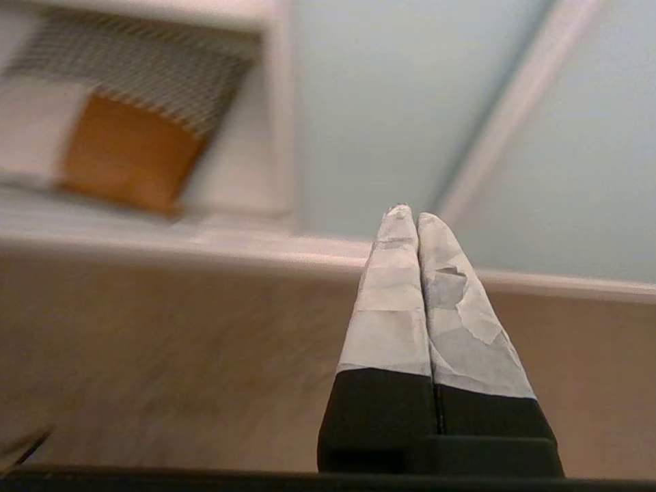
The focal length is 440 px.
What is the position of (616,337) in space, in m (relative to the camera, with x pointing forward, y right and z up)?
(0.940, 0.657, -0.209)

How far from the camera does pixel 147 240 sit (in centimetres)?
87.5

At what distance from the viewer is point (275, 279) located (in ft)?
3.045

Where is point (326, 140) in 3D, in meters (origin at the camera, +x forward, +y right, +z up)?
(0.548, 0.000, 0.130)

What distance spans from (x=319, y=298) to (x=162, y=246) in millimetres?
320

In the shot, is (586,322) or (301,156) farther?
(586,322)

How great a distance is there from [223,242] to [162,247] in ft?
0.379

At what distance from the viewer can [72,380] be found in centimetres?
83.7

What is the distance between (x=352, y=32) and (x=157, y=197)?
498 mm

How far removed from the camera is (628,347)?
36.74 inches

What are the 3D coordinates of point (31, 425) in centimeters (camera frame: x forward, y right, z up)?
(80.2, -50.4, -30.8)

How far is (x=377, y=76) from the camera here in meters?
0.453

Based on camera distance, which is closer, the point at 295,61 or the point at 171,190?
the point at 295,61

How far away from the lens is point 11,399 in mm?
819

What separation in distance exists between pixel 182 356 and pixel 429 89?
671mm

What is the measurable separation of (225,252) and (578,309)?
2.589 ft

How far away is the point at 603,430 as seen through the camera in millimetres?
848

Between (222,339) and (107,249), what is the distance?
29.0 cm

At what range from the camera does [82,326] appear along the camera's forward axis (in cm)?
88.1

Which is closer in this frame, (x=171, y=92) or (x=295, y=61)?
(x=295, y=61)

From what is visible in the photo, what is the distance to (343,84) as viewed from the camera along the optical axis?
46.6 cm
